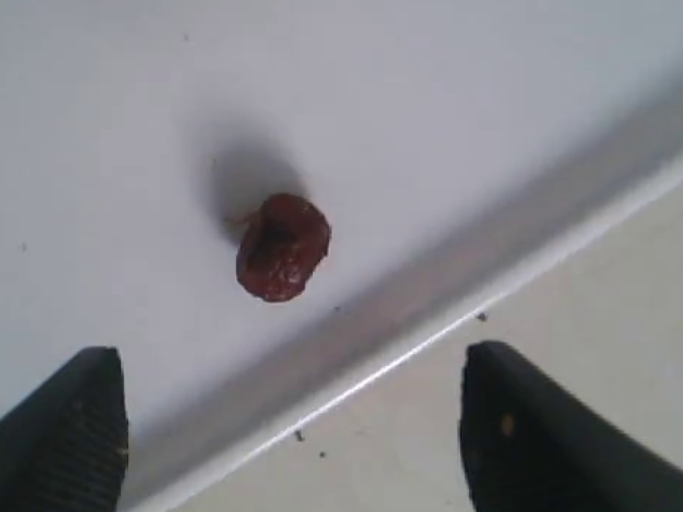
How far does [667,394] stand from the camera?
0.218 metres

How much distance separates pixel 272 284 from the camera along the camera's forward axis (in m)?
0.179

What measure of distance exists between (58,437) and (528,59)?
0.503ft

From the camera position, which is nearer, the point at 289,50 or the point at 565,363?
the point at 289,50

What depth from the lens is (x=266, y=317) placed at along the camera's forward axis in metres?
0.201

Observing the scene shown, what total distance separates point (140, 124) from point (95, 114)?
0.48 inches

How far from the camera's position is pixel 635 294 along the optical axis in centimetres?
21.1

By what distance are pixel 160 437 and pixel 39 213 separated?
0.231ft

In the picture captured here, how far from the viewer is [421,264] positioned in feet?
0.660

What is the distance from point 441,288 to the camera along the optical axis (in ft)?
0.654

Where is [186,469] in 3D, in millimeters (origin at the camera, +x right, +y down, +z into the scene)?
(-43, 58, 203)

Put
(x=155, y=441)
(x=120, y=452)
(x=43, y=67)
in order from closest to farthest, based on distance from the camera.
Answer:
1. (x=120, y=452)
2. (x=43, y=67)
3. (x=155, y=441)

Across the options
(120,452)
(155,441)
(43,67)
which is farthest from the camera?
(155,441)

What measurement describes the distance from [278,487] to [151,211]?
0.086 meters

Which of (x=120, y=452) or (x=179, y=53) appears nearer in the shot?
(x=120, y=452)

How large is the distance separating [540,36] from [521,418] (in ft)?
0.415

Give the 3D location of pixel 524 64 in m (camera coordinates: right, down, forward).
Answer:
(0.048, -0.051, 0.194)

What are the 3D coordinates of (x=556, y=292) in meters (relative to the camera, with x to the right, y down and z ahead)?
(0.059, 0.010, 0.209)

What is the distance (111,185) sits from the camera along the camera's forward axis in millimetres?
190

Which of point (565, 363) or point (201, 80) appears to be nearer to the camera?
point (201, 80)

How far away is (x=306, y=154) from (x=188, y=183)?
0.033 meters

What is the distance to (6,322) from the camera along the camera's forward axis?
0.638 ft

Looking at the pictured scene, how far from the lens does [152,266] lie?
0.195 m
